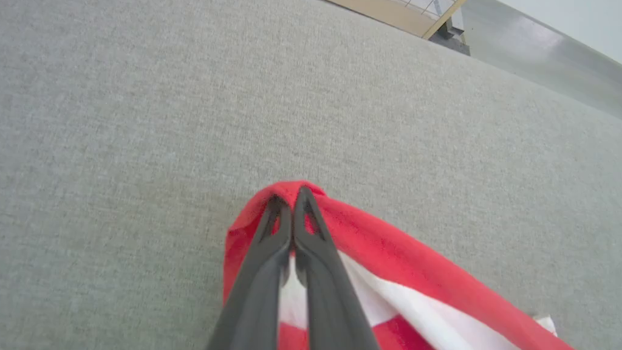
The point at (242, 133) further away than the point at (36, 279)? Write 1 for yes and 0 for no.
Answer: 1
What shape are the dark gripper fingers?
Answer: They are long and narrow, tapering toward their tips.
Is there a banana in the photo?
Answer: No, there isn't one.
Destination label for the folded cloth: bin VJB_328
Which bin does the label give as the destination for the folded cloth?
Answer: The label gives bin VJB_328 as the destination.
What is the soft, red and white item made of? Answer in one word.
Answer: Fabric
